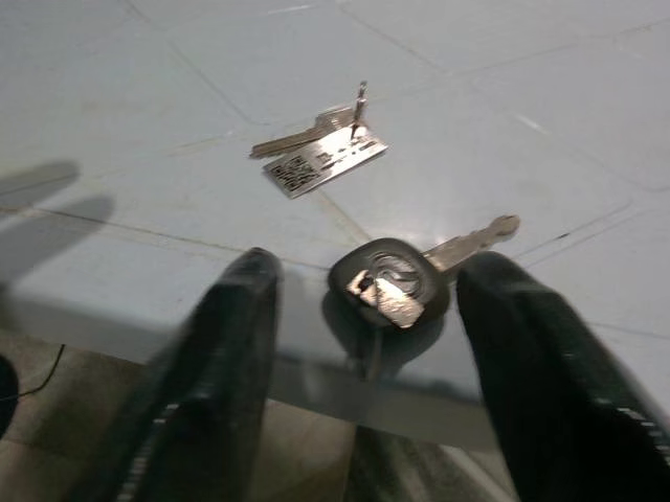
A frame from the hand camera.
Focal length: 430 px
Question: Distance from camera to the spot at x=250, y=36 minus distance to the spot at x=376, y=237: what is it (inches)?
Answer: ~3.6 inches

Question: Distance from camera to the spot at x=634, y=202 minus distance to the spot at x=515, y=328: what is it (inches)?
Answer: ~3.3 inches

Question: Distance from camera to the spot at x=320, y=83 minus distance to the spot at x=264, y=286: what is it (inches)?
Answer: ~5.0 inches

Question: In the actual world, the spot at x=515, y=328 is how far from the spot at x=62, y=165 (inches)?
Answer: ~6.7 inches

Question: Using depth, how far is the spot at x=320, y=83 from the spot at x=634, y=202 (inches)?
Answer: ~5.6 inches

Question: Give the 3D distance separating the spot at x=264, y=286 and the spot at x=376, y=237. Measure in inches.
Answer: ~2.8 inches

